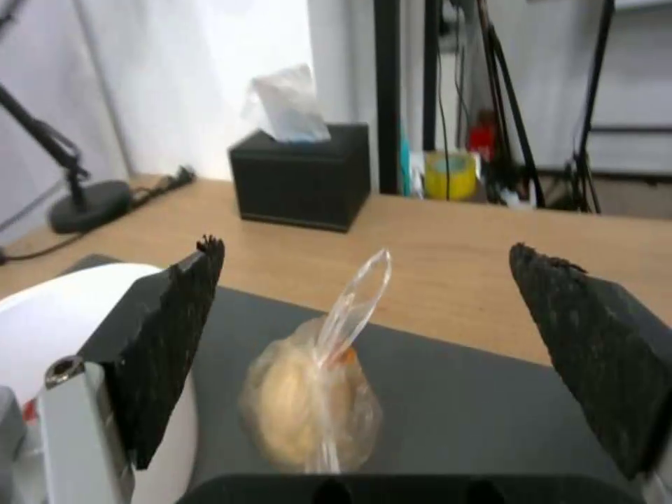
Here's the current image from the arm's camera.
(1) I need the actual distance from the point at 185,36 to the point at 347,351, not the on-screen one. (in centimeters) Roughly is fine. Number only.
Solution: 61
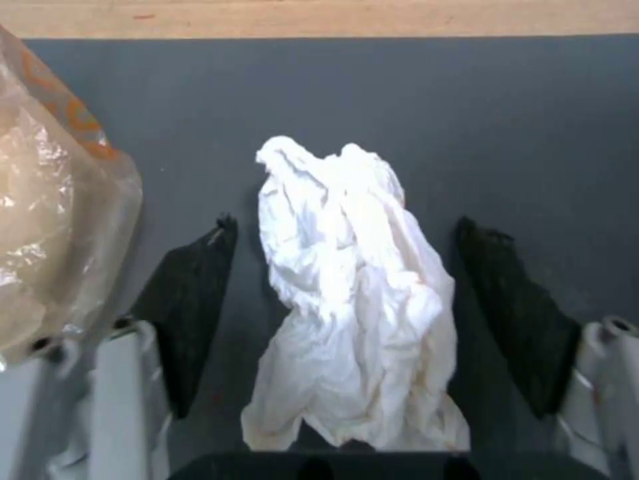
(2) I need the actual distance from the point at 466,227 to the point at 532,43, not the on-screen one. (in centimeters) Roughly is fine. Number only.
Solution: 9
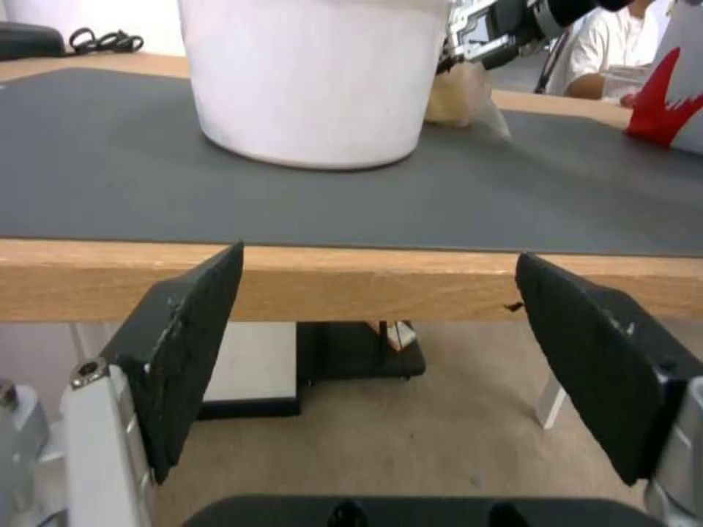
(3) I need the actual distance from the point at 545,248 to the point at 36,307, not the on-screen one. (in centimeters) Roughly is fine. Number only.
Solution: 28
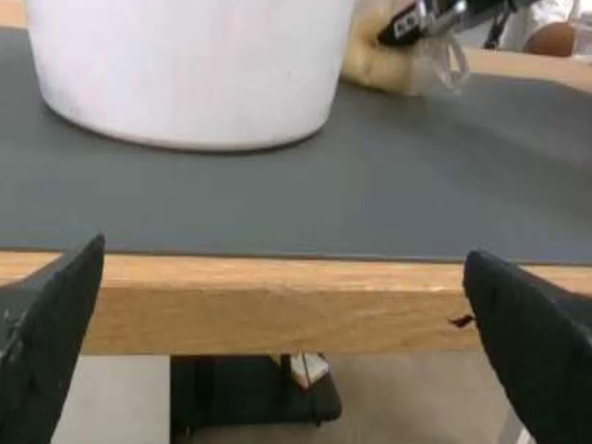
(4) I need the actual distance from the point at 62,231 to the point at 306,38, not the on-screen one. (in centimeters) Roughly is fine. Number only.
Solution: 15
